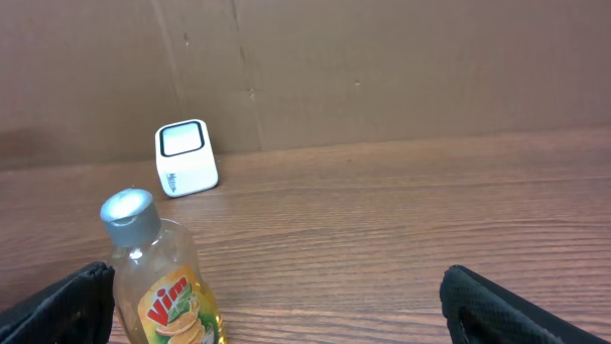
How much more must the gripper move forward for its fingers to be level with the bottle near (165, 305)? 8.3 cm
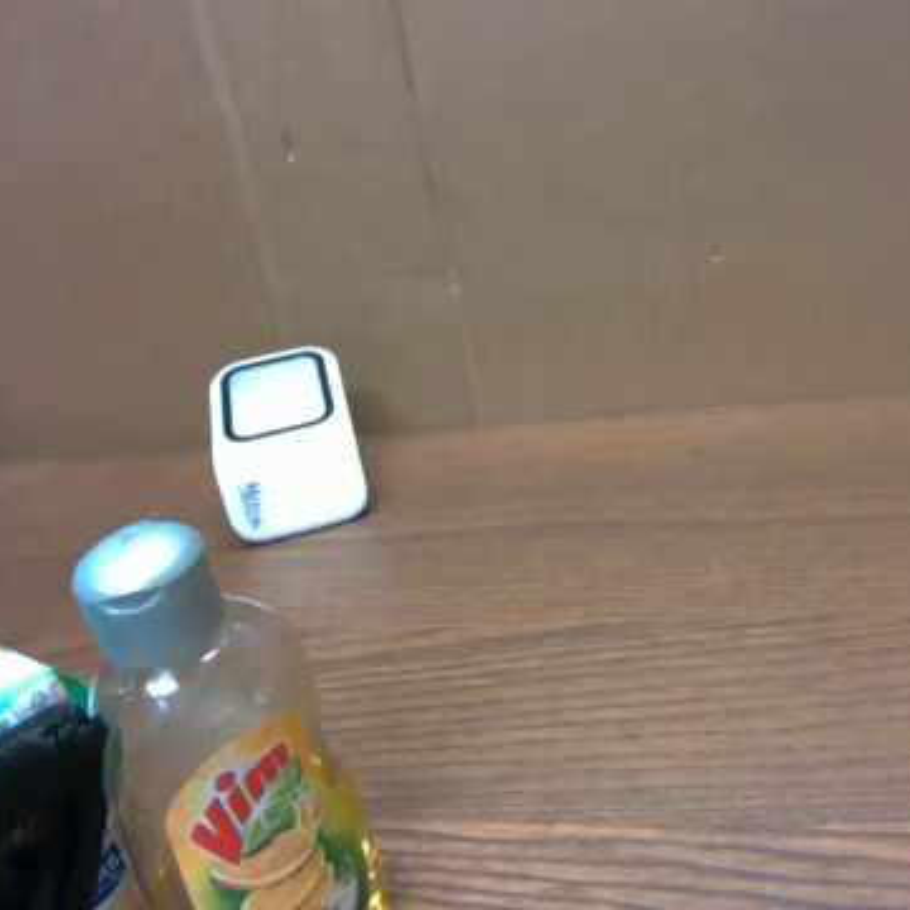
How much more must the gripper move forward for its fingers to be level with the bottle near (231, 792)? 8.3 cm
